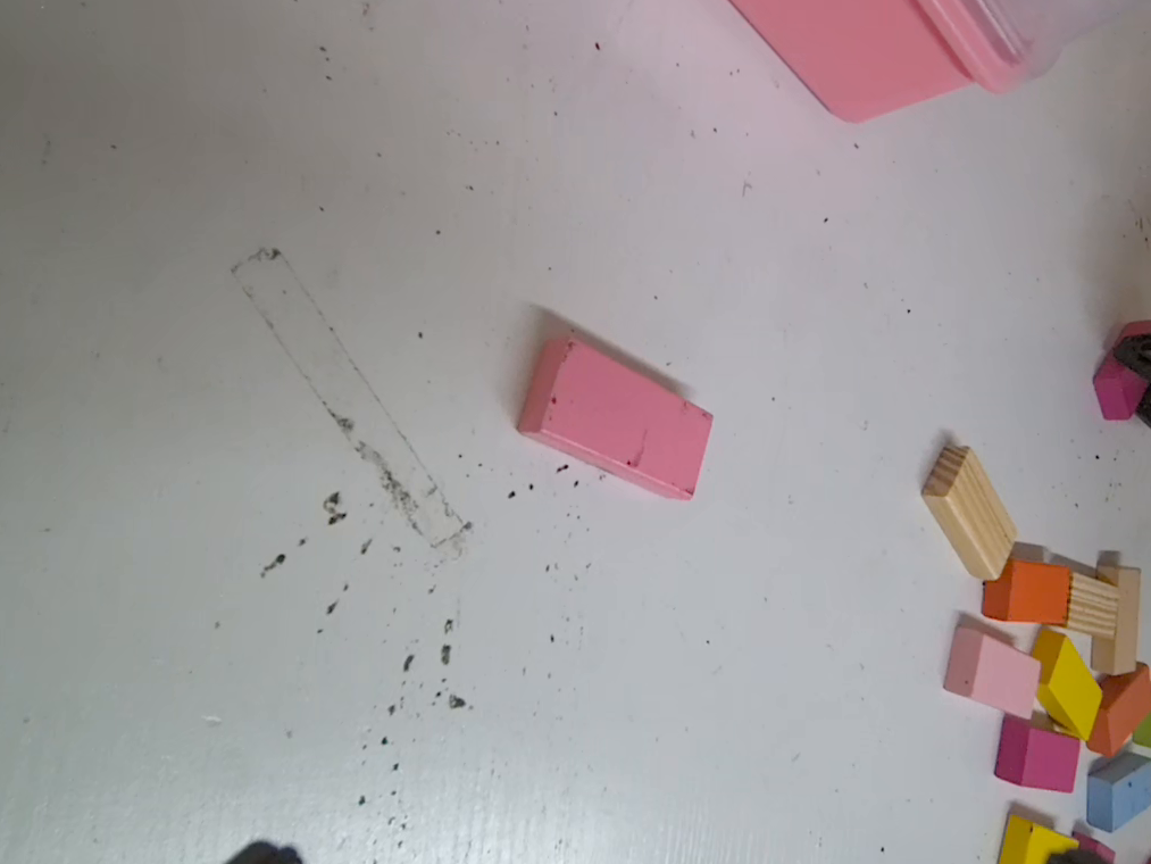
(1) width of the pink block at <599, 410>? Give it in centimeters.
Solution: I'd estimate 3 cm.
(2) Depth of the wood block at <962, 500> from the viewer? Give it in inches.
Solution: About 14 in.
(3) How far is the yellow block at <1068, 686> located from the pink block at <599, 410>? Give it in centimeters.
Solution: I get 33 cm.
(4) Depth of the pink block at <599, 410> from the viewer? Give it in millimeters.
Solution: The camera is 226 mm from the pink block at <599, 410>.
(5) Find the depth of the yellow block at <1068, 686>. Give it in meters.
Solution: The camera is 0.41 m from the yellow block at <1068, 686>.
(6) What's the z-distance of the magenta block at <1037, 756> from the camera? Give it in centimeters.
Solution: Looks like 39 cm.
